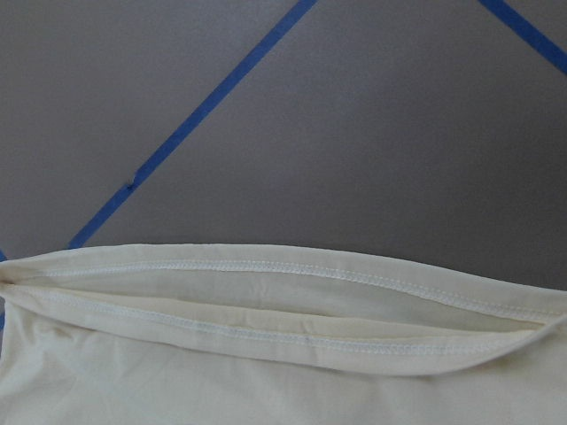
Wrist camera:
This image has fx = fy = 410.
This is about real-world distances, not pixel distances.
Prompt: distance from the point at [320, 337] to the point at [516, 144]? Roughly is fine. Tell me briefly.
Response: Close to 18 cm.

Prompt: What's the straight distance from the point at [397, 84] over to the point at [550, 170]? Roughly is fine. Answer in a sentence.
Response: My estimate is 11 cm.

Prompt: Tell me how far into the scene the point at [186, 164] sits, measured from the camera. Roughly is fine. Answer in a sentence.
Response: The camera is 30 cm from the point at [186, 164].

Prompt: Less than 20 cm from the camera: is that where the point at [516, 144] is?
Response: No.

Prompt: How far is the point at [307, 218] located from the point at [303, 107]? Roughly is fine. Tell me briefly.
Response: approx 8 cm

Prompt: the depth at the point at [550, 170]? Roughly is fine. Answer in a sentence.
Response: I'd say 25 cm.

Prompt: i need the depth for the point at [397, 84]
Roughly is fine. Tell me briefly.
Response: Maybe 27 cm.

